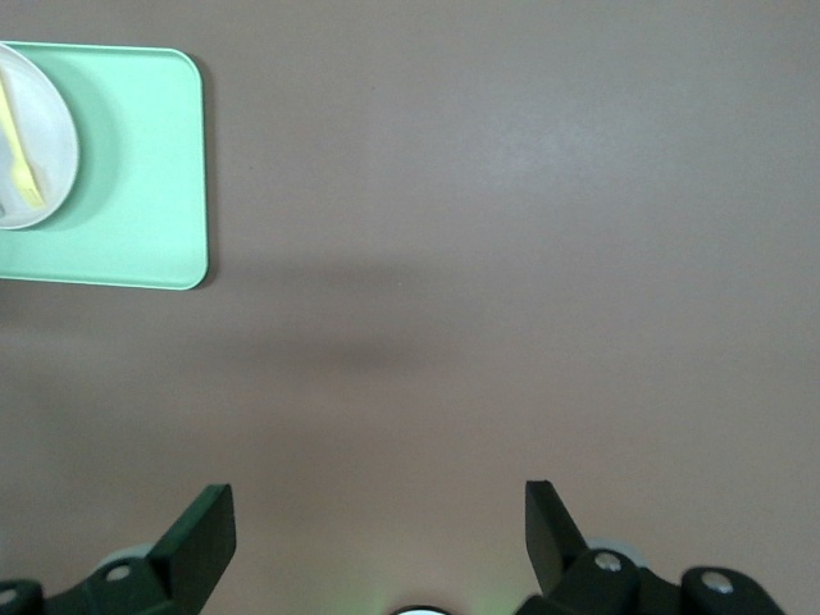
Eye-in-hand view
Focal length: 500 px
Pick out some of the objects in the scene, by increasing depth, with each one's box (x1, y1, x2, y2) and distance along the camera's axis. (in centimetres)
white plate: [0, 44, 79, 229], 56.2 cm
mint green tray: [0, 42, 208, 290], 57.9 cm

